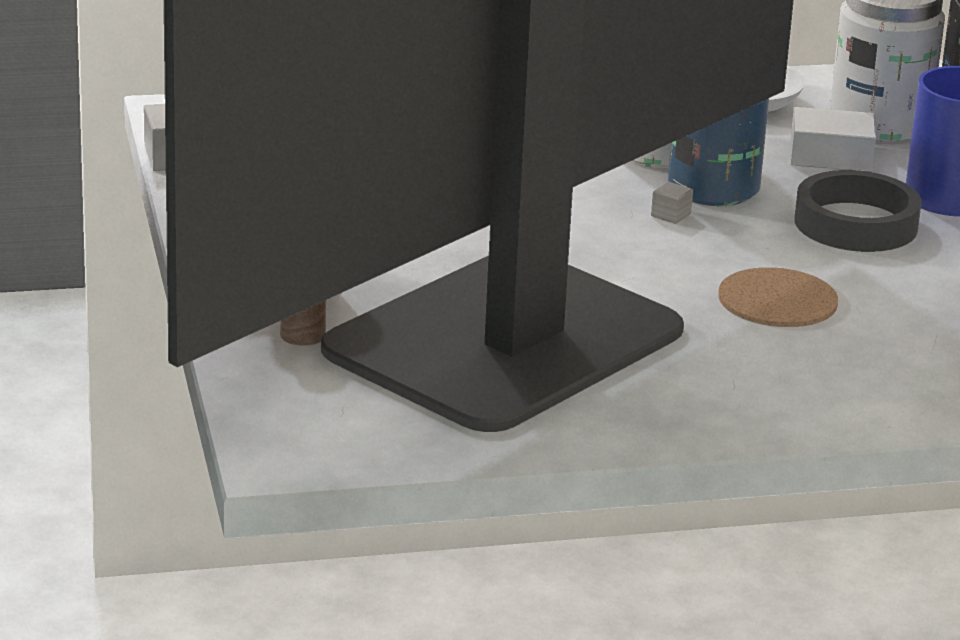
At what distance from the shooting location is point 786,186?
2.138 meters

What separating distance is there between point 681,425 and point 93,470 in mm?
1143

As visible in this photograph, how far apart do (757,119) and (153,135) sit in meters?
0.463

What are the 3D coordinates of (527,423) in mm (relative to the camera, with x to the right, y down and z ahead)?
(31, 68, 1793)

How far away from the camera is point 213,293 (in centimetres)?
163.7

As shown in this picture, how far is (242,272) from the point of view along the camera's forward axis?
165.1cm

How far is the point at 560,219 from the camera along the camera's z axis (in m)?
1.839

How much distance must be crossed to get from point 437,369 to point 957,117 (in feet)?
1.611

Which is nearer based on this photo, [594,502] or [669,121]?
[594,502]

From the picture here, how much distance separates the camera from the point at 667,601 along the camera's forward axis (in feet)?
9.431

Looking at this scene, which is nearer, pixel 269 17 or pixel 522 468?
pixel 269 17

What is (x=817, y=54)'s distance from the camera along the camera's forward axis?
2.759 meters

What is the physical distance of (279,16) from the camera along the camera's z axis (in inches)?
62.89

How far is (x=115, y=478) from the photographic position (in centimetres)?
281.8

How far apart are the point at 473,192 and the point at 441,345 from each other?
121 millimetres

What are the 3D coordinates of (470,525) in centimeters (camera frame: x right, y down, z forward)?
(-1.0, 22.1, 293.8)
